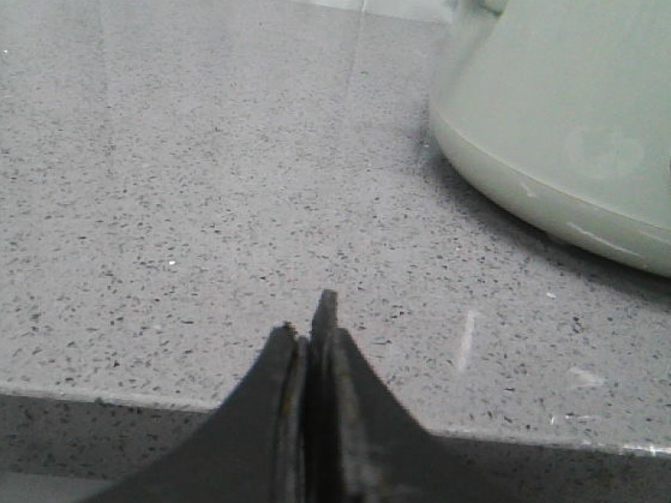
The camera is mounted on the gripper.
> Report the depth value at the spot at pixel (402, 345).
The spot at pixel (402, 345) sits 8.4 inches from the camera.
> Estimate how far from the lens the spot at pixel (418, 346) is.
The distance from the camera to the spot at pixel (418, 346) is 8.4 inches.
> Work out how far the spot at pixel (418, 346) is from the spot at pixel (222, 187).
Measured in 3D, the distance from the spot at pixel (418, 346) to the spot at pixel (222, 187) is 5.2 inches.
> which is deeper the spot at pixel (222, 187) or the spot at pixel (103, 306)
Of the spot at pixel (222, 187) and the spot at pixel (103, 306), the more distant from the viewpoint is the spot at pixel (222, 187).
